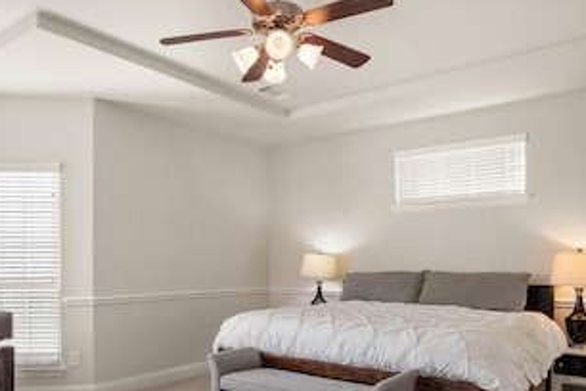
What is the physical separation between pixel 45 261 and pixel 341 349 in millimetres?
2893

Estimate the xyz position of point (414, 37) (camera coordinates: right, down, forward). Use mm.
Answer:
(812, -1064, 3926)

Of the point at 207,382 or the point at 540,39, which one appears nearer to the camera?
the point at 540,39

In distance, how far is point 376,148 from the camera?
5988 mm

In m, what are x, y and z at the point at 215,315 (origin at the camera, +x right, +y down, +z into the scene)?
(-0.92, 1.41, 5.80)

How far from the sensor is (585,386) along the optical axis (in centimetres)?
419

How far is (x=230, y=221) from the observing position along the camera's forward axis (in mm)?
6160

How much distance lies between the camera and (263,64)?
3.14 meters

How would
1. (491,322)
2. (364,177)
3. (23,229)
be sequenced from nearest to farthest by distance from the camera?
(491,322) < (23,229) < (364,177)

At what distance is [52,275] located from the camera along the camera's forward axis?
453 cm

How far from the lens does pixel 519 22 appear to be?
12.3 ft

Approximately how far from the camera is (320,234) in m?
6.27

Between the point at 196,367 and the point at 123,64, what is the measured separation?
3.27m

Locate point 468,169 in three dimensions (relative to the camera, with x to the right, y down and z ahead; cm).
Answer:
(170, -21, 547)

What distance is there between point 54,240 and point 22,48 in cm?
176

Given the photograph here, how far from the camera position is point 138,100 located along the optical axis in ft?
15.9

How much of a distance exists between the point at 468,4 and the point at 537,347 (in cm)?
222

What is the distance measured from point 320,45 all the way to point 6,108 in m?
3.26

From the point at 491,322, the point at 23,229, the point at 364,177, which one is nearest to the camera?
the point at 491,322

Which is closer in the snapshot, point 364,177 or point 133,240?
point 133,240

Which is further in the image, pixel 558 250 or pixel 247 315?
pixel 558 250

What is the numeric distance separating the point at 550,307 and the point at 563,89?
1889 mm

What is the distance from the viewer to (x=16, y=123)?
4643mm
